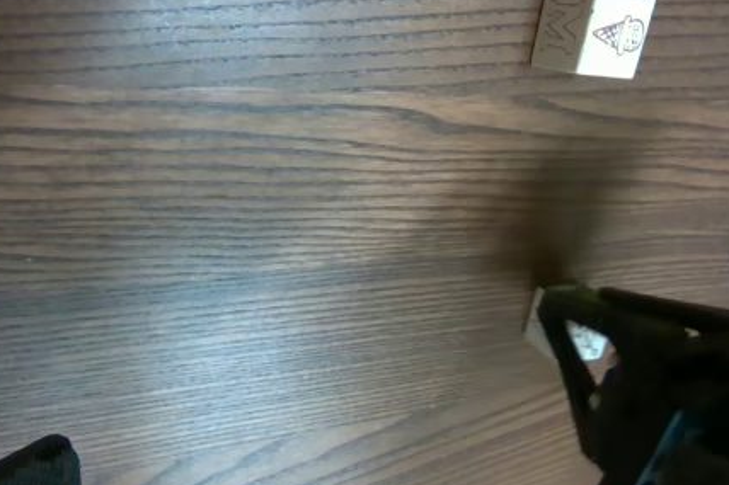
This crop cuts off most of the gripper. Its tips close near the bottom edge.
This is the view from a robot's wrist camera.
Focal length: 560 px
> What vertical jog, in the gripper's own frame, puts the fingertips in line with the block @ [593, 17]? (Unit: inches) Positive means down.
-2.6
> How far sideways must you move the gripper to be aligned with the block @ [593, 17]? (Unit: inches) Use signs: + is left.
-3.4
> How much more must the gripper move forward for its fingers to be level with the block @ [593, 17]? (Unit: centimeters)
14.9
